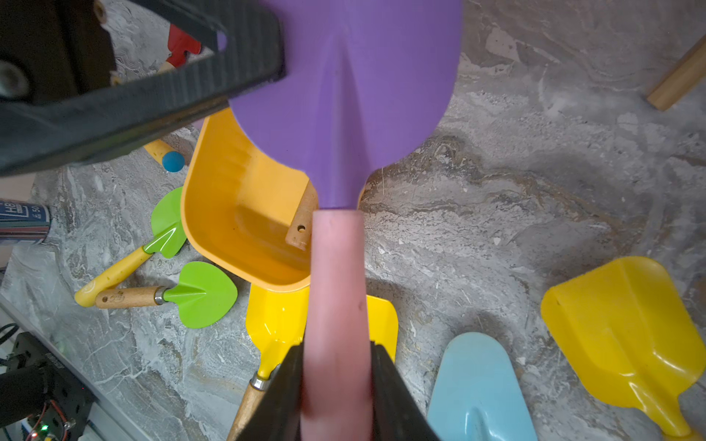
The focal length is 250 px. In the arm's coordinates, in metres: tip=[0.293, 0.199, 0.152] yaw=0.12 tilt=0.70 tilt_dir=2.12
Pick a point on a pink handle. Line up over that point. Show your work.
Pink handle: at (336, 297)
Spot straight below the gripper: (340, 358)
Error right in the image: about 0.007 m
Error up in the image: about 0.024 m
Image right, in the arm's axes = (cos(yaw), sin(yaw)) = (cos(0.12), sin(0.12)) = (0.993, 0.120)
Image up, in the arm's axes = (-sin(yaw), cos(yaw)) = (-0.120, 0.993)
Move = error right * image right + error up * image up = 0.007 * (0.993, 0.120) + 0.024 * (-0.120, 0.993) = (0.004, 0.025) m
Goal = tip + move = (0.293, 0.199) + (0.004, 0.025) = (0.297, 0.224) m
Length of the move = sqrt(0.004^2 + 0.025^2) = 0.025 m
Lined up to begin with (within 0.02 m)? 0.025 >= 0.02, so no
